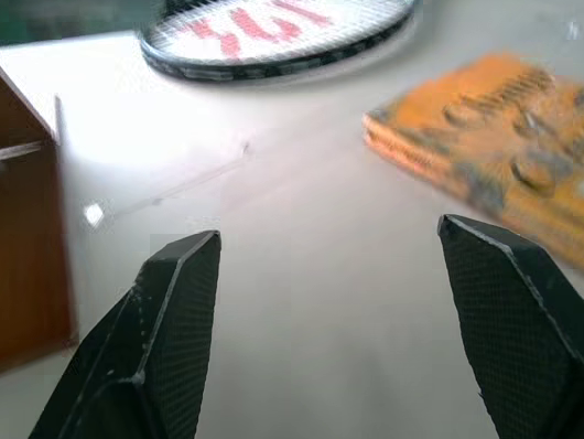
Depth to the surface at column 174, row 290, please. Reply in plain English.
2.7 inches.
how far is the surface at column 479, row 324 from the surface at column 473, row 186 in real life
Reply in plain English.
About 7.9 inches.
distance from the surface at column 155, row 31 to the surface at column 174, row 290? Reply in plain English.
roughly 19.9 inches
